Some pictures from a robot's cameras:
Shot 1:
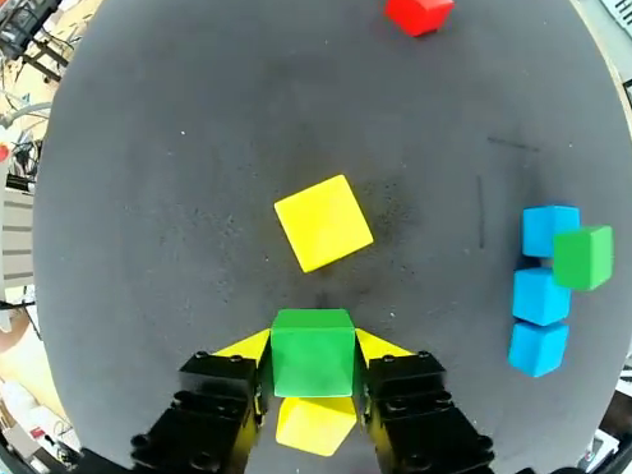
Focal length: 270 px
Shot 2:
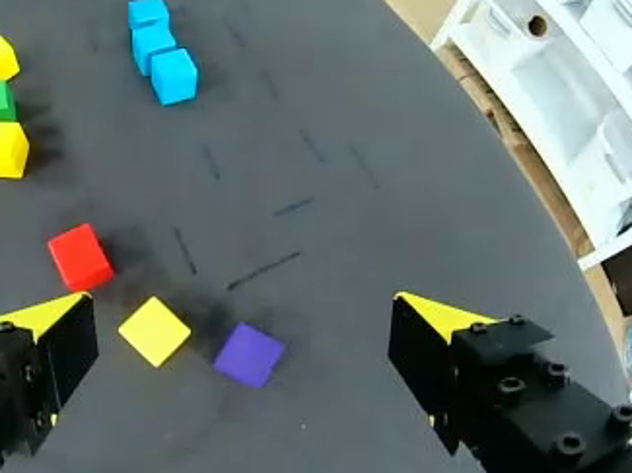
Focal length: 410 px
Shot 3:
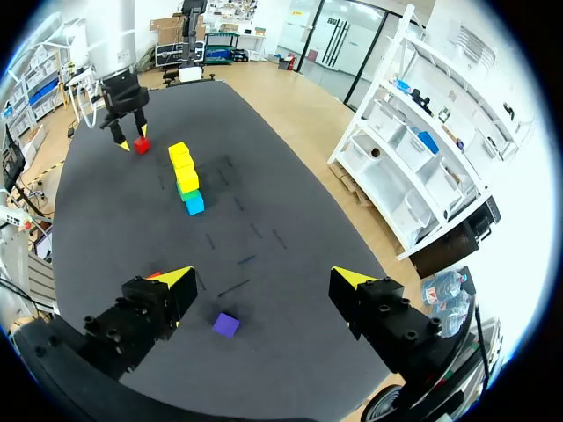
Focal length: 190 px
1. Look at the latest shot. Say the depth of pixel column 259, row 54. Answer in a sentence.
Measured from the camera, pixel column 259, row 54 is 115.9 inches away.
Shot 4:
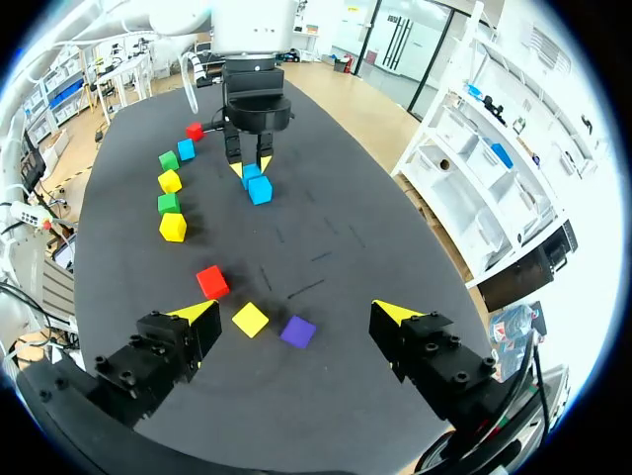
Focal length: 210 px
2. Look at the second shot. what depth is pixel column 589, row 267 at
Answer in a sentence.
The distance between the lens and pixel column 589, row 267 is 54.5 inches.
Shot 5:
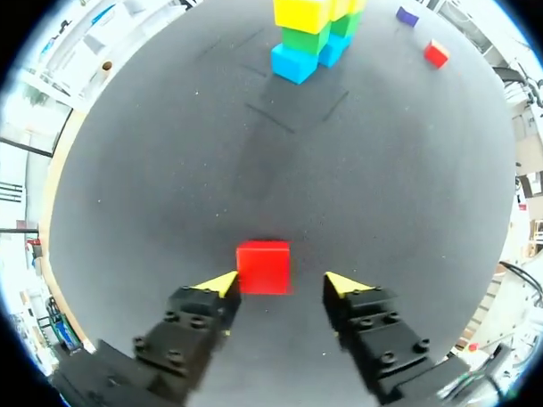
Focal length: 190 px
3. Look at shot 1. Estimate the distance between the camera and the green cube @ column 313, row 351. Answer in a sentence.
Measured from the camera, the green cube @ column 313, row 351 is 3.6 inches away.
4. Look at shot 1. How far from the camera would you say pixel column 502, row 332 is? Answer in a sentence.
Pixel column 502, row 332 appears at a camera distance of 5.2 inches.
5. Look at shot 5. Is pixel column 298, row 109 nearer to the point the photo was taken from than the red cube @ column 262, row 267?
no
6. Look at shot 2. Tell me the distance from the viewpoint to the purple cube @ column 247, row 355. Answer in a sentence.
From the lens, the purple cube @ column 247, row 355 is about 9.0 inches away.
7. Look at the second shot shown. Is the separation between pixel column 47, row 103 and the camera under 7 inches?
no
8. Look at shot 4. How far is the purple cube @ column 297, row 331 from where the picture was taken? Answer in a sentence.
The camera sees the purple cube @ column 297, row 331 at a depth of 8.4 inches.
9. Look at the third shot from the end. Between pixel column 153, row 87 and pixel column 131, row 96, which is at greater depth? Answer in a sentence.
Of pixel column 153, row 87 and pixel column 131, row 96, the one sitting further away is pixel column 153, row 87.
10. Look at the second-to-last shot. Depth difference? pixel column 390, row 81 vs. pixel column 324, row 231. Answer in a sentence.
Along the optical axis, pixel column 390, row 81 is offset behind pixel column 324, row 231 by 110.2 inches.
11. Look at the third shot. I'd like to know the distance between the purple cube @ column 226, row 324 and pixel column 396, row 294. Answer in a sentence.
Taking depth into account, the purple cube @ column 226, row 324 and pixel column 396, row 294 are 9.1 inches apart.
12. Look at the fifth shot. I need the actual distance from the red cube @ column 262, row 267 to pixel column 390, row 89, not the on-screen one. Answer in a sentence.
Measured point to point, the red cube @ column 262, row 267 and pixel column 390, row 89 are 7.8 inches apart.
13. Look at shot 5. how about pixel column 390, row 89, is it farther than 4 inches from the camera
yes
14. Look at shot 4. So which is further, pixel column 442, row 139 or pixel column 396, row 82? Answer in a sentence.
Ranking pixel column 442, row 139 and pixel column 396, row 82 by depth, the farther comes out as pixel column 396, row 82.
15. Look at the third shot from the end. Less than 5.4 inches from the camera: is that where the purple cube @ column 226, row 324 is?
no
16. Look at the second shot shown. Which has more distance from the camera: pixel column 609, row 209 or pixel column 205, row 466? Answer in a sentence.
Comparing pixel column 609, row 209 and pixel column 205, row 466, the more distant object is pixel column 609, row 209.
